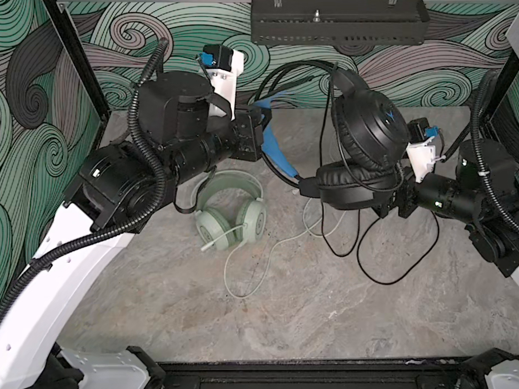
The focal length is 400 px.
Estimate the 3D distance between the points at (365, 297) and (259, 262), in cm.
24.6
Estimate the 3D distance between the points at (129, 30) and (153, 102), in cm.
79.3
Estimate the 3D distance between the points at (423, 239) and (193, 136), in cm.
73.8
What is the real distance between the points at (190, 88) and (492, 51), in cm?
102.9
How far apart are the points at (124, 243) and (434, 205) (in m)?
0.439
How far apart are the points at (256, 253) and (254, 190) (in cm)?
15.1
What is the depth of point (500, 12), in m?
1.045
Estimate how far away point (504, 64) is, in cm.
116.4
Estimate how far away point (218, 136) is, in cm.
48.8
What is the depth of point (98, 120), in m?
1.268
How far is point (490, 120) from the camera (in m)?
1.299
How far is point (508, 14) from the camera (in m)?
1.048
